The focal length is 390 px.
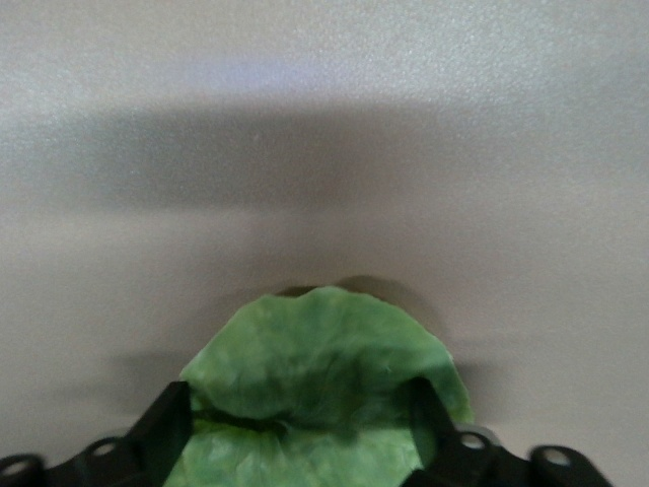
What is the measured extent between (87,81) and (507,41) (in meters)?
0.12

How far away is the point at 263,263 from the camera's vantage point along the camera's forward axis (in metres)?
0.13

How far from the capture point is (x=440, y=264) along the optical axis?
0.13 m

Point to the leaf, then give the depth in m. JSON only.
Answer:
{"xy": [323, 402], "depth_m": 0.137}

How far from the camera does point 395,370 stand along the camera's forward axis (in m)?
0.13

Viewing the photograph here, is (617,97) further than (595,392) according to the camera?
No

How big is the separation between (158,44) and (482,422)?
0.558 ft

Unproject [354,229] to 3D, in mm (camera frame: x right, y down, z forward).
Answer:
(9, -5, 128)

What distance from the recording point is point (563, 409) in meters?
0.14

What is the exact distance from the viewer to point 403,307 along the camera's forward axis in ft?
0.44

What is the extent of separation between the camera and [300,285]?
5.33 inches

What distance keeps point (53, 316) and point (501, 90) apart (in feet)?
0.56

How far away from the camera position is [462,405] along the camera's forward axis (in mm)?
138

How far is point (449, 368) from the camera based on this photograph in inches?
5.29

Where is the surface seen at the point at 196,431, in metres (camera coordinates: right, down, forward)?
(-0.048, 0.068, 0.143)

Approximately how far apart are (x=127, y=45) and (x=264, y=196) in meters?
0.06
